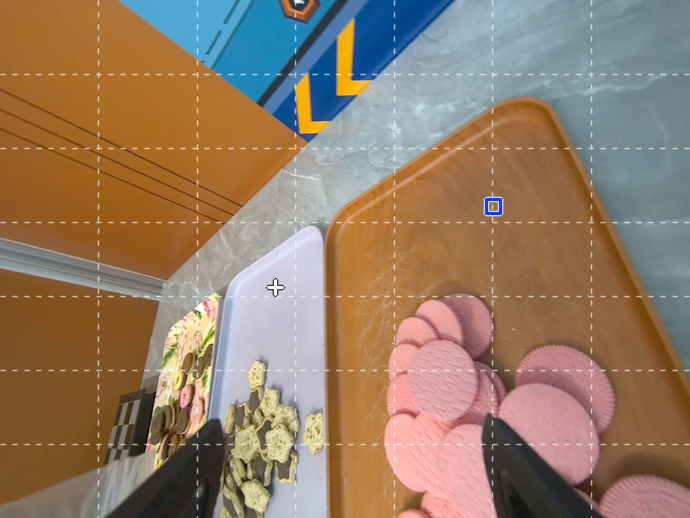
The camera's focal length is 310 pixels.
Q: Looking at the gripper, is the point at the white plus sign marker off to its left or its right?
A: Left.
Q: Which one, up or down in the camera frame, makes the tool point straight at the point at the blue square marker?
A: Up.
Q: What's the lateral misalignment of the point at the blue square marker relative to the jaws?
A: 9.8 centimeters right.
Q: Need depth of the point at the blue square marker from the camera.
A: Around 21.8 centimeters.
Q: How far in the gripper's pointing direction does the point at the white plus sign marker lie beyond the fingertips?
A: Around 27.6 centimeters.
